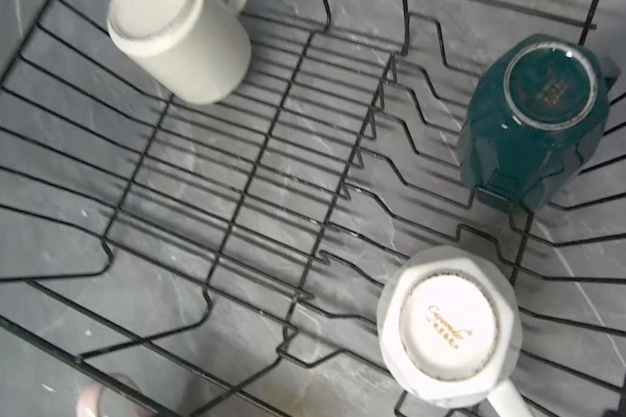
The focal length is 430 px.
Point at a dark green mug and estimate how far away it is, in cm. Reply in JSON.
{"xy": [537, 115], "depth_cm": 22.1}
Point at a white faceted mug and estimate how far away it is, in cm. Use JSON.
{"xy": [447, 323], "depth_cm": 20.3}
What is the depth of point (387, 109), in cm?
38.5
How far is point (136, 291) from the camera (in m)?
0.384
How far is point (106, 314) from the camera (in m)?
0.384
